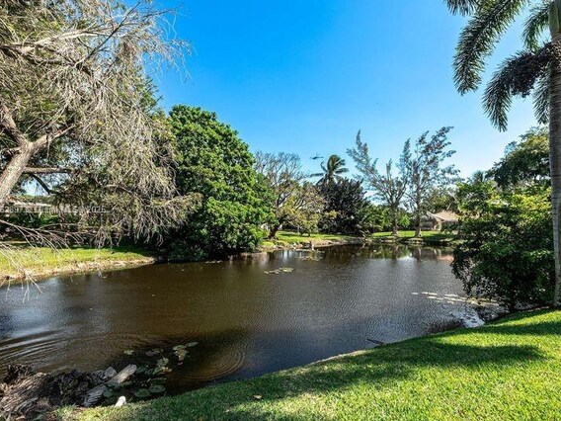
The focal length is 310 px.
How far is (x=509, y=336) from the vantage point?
552 cm

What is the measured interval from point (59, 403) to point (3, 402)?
2.40 ft

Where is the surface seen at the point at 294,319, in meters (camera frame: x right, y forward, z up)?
(0.46, 9.64, -3.40)

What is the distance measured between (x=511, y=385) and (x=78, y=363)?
8080 millimetres

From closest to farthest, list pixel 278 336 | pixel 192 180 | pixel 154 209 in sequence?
pixel 154 209, pixel 278 336, pixel 192 180

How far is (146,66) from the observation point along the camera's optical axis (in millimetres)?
3984

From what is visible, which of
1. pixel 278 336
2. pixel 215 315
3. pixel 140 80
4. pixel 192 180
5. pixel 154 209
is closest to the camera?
pixel 140 80

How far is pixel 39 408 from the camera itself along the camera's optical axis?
15.3ft

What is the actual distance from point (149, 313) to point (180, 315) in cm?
103

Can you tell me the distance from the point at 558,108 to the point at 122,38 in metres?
8.95

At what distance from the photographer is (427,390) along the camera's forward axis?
3.84m

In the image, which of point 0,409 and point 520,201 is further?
point 520,201

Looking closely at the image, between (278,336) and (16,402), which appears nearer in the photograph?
(16,402)

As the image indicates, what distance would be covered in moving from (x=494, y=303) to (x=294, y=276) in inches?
350

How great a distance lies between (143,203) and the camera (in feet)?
20.2

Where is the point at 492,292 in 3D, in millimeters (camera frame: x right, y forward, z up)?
(6441, 9119, -2476)

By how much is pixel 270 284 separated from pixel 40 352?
28.3 ft

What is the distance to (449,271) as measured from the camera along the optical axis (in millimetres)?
17183

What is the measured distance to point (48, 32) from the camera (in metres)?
3.55

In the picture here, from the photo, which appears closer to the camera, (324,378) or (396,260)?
(324,378)

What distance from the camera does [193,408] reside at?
3.90 metres

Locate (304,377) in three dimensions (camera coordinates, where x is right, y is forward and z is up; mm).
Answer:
(369, 4632, -2497)

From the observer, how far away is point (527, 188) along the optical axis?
399 inches
